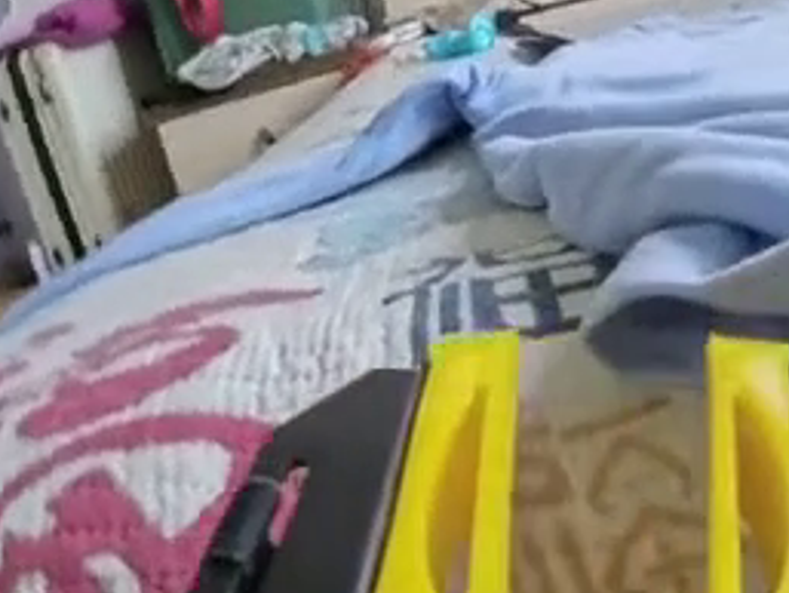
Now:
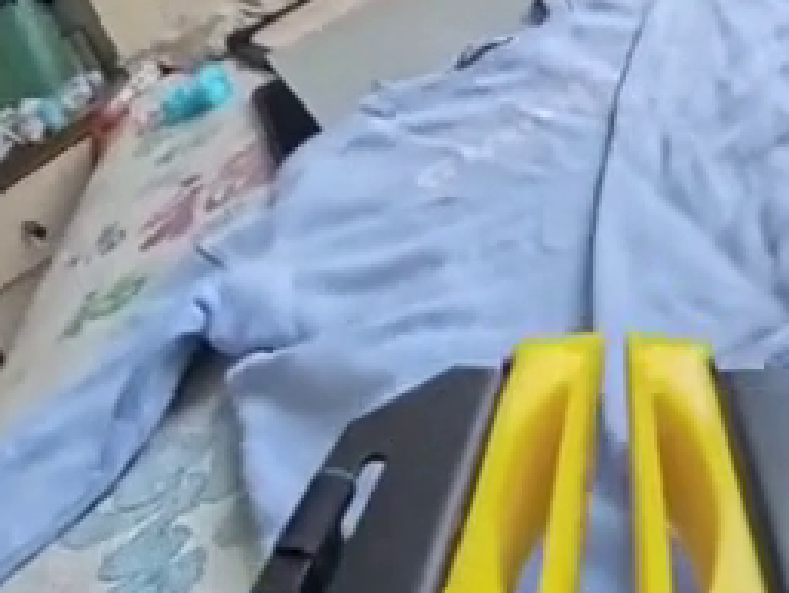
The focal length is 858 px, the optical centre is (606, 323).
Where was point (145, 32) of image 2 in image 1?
out of view
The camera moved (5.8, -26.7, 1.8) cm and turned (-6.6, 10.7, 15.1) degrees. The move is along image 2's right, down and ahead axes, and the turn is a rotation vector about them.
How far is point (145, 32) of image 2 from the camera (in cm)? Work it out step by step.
Match in image 1: out of view, so can't triangulate
Depth by eye ~ 331.7 cm
